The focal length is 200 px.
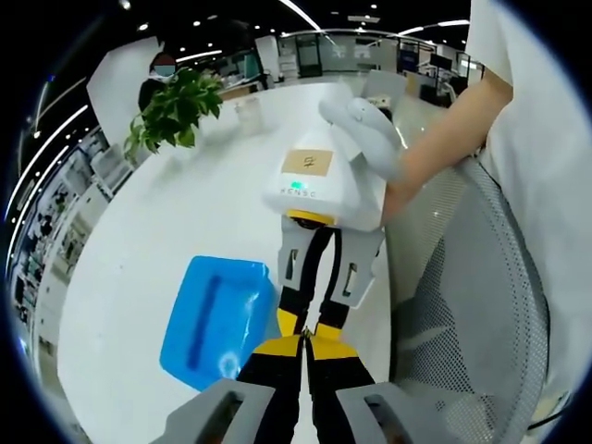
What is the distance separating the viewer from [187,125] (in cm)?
43.9

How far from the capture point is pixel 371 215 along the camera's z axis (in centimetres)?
10.9

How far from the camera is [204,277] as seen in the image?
0.848 ft

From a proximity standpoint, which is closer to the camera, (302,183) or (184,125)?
(302,183)

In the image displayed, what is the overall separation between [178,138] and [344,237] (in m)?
0.62

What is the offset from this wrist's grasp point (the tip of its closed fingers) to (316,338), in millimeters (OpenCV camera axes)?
(3, 1, -7)

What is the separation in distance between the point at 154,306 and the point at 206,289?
0.14 metres

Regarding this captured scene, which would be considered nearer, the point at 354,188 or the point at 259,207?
the point at 354,188

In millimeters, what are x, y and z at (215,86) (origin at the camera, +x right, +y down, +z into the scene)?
(-307, -523, 448)

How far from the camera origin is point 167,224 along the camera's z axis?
0.38 m

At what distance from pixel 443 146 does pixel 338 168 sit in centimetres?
16.8

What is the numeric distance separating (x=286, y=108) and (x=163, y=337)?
0.94 meters

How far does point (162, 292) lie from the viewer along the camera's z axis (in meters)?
0.28

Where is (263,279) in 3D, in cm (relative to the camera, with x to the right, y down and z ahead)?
(-5.2, 4.6, 22.3)

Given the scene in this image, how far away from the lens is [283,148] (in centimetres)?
49.4

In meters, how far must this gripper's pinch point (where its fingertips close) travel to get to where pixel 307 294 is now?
0.05

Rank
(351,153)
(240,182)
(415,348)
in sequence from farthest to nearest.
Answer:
(240,182)
(415,348)
(351,153)

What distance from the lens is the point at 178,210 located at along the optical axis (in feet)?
1.33

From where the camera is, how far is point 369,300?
0.24 meters

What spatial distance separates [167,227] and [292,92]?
117.5cm

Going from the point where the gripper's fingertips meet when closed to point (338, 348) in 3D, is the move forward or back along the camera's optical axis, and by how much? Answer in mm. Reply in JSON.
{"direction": "back", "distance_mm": 27}

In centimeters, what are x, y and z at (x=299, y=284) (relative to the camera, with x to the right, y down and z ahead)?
(-0.7, 3.7, 16.3)

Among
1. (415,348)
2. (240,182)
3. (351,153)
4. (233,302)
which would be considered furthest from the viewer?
(240,182)

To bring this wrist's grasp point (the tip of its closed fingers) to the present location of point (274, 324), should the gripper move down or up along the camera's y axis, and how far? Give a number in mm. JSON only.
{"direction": "down", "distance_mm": 49}

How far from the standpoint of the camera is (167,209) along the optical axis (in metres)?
0.42

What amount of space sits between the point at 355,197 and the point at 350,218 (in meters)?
0.01

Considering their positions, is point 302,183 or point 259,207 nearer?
point 302,183
